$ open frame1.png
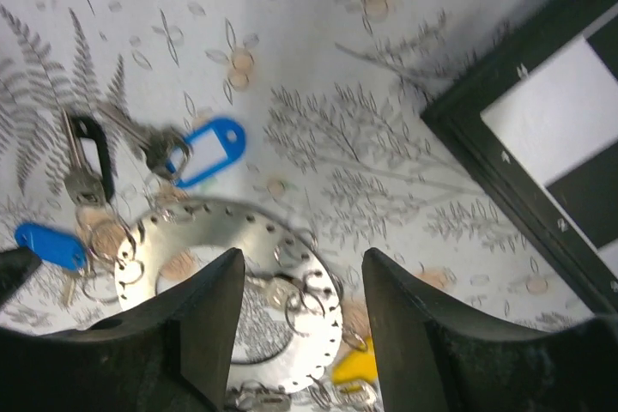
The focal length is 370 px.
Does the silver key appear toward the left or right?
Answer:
Left
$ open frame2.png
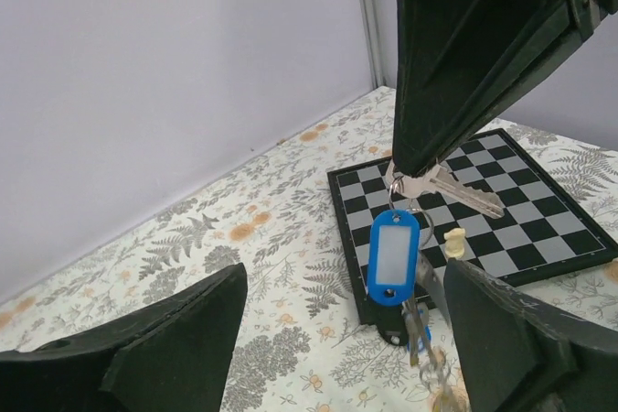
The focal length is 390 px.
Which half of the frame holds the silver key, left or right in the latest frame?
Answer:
Right
